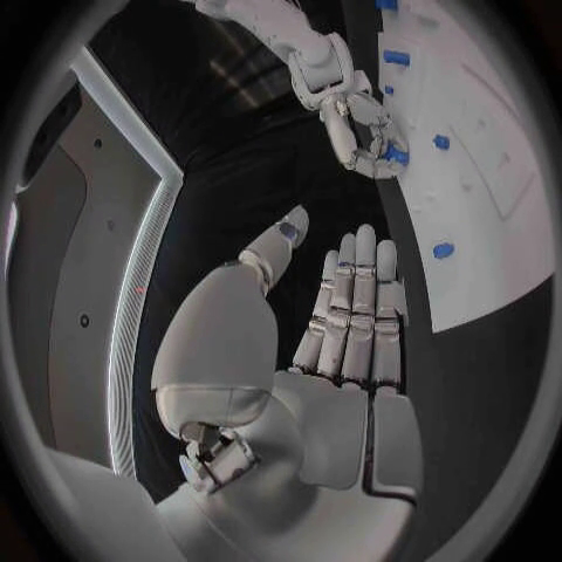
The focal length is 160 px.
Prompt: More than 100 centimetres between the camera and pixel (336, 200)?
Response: no

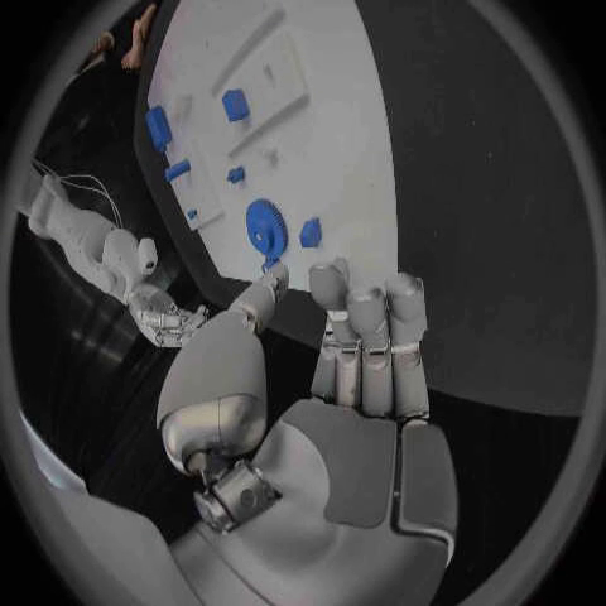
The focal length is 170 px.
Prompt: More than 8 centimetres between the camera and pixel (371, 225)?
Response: yes

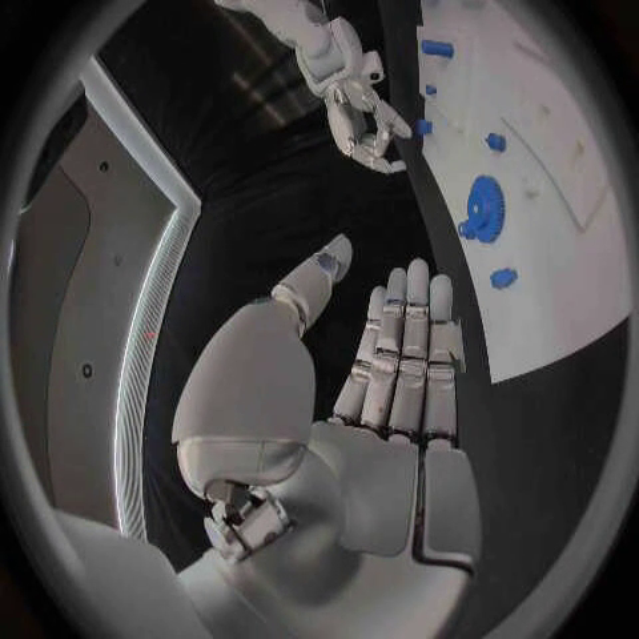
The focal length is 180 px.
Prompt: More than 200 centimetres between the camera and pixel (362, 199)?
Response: no

